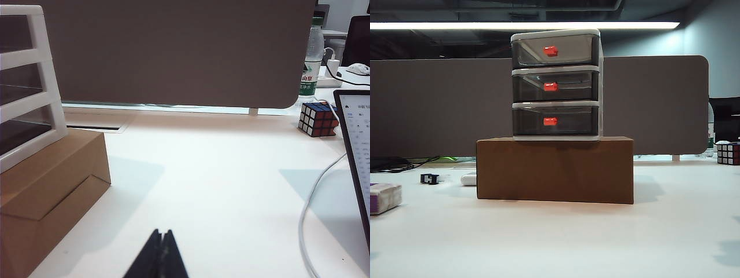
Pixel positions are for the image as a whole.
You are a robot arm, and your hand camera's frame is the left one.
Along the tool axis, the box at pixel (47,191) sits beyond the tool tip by 14.4cm.
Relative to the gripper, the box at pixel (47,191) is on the left.
